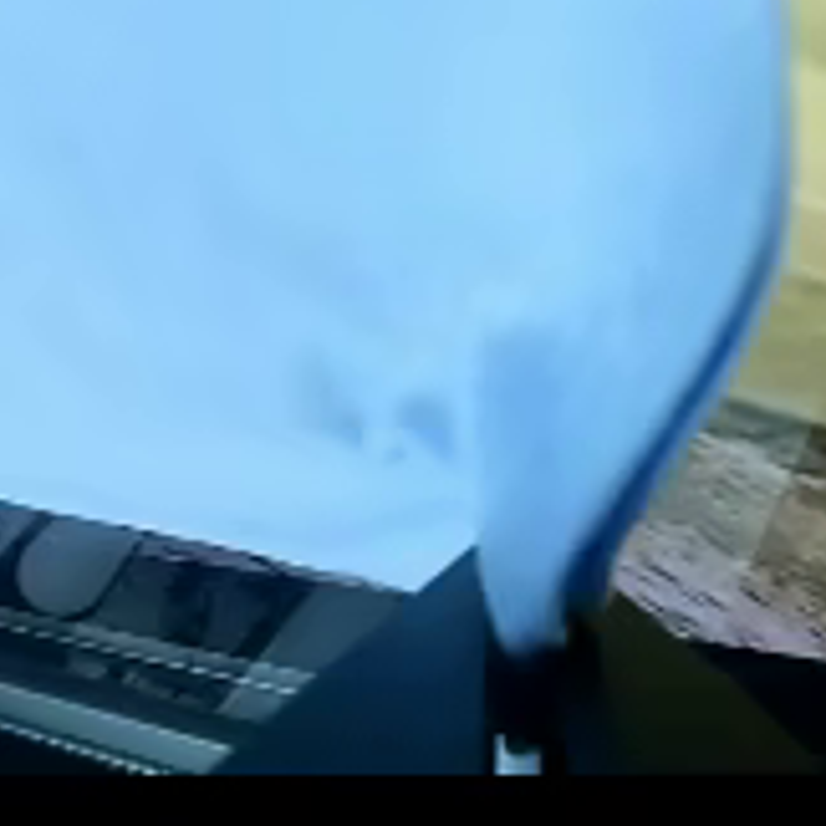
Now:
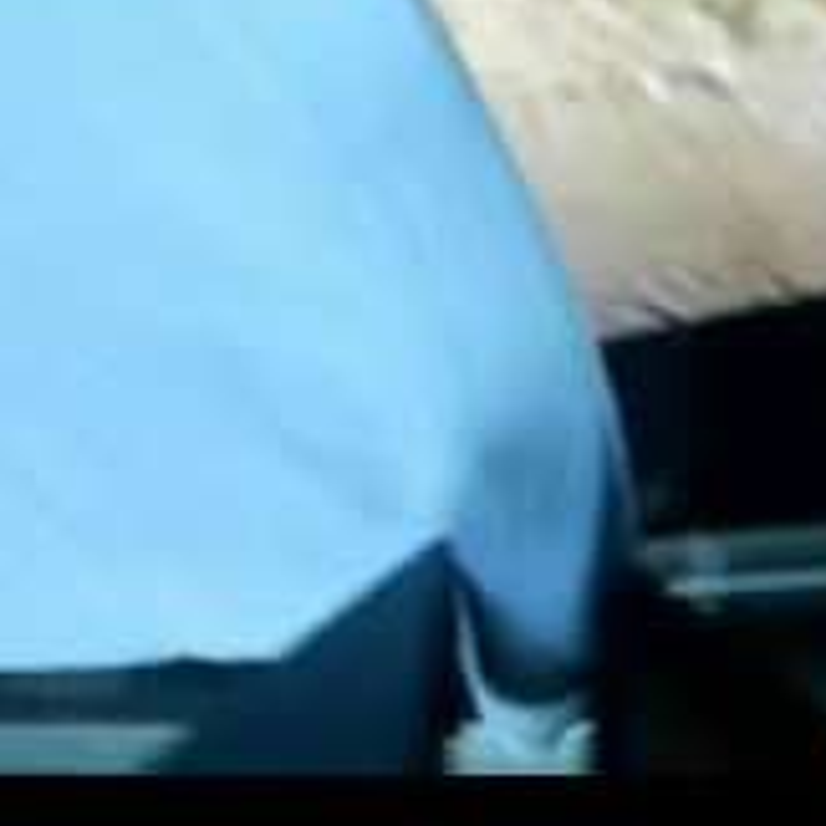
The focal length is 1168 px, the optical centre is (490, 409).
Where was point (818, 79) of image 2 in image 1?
out of view
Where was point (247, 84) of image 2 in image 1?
out of view
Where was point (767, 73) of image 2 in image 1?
out of view
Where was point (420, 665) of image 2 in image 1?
on the gripper
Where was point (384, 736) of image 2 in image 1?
on the gripper
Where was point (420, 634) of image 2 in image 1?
on the gripper
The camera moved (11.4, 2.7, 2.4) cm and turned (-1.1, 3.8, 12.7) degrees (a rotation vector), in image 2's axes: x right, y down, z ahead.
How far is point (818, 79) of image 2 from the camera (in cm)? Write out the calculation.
Match in image 1: out of view, so can't triangulate
Depth: about 12.3 cm
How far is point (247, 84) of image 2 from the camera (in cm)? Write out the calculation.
Match in image 1: out of view, so can't triangulate
Depth: about 13.5 cm
